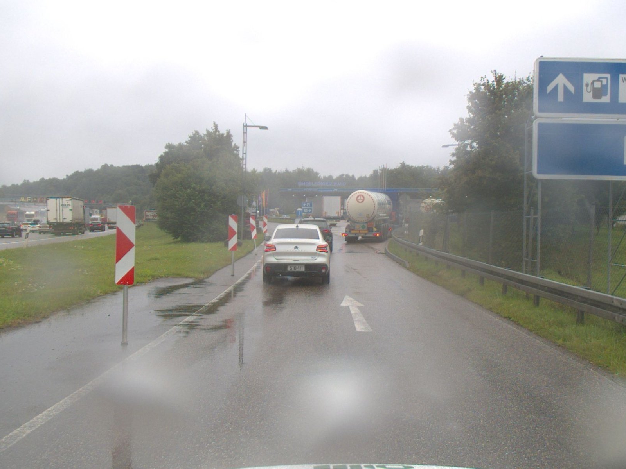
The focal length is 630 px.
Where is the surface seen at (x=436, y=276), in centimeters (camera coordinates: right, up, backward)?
(366, -119, -1868)

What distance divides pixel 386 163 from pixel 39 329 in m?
32.5

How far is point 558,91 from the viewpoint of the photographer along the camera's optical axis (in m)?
13.6

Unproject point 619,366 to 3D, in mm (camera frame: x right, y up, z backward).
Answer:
(3477, -1432, -7082)

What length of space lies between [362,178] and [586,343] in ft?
107

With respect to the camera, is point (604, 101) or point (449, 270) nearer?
point (604, 101)

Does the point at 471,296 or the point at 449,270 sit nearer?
the point at 471,296

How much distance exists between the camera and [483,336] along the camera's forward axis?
9033 millimetres

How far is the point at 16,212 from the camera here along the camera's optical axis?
8.01 meters

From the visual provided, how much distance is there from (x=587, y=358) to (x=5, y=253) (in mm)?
23906

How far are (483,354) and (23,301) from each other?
876 cm

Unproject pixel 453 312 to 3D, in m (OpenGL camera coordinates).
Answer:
(2.59, -1.37, -11.58)

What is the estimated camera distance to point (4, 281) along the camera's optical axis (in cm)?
1758

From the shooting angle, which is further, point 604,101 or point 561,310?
point 604,101

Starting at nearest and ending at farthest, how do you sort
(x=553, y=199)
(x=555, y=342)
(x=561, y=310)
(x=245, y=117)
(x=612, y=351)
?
(x=612, y=351), (x=555, y=342), (x=561, y=310), (x=245, y=117), (x=553, y=199)

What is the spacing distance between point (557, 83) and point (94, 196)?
10.3m

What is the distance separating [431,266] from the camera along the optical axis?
820 inches

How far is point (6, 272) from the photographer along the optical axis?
1923 centimetres

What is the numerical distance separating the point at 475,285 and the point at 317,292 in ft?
12.6

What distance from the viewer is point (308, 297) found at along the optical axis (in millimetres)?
15511

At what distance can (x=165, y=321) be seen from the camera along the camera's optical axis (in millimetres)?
8351

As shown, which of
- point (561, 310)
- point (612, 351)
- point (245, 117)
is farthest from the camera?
point (245, 117)

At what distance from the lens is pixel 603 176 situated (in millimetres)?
13848
